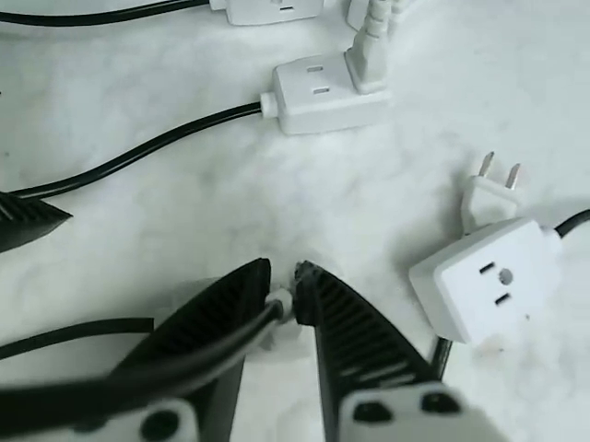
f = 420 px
Please report the distance between the lens and the loose two-prong plug seen at (489,192).

17.6 centimetres.

What's the z-distance of the flat white socket seen at (323,92) from the camera?

17.7 centimetres.

How far into the scene is the small white plug seen at (278,305), counting from the camera?

12.1 centimetres.

Find the depth of the white cube outlet socket seen at (488,277).

14.8 centimetres.

At what distance from the camera does the point at (66,109) appear?

19.6 centimetres.

In three-dimensional space, how far apart are the small white plug seen at (278,305) and the flat white socket seen at (323,92)?

9.8 centimetres.

Check: the point at (536,182) nearer than 10 centimetres to camera? Answer yes or no.

No.

hey which is further back, the point at (246,188) or the point at (214,294)

The point at (246,188).

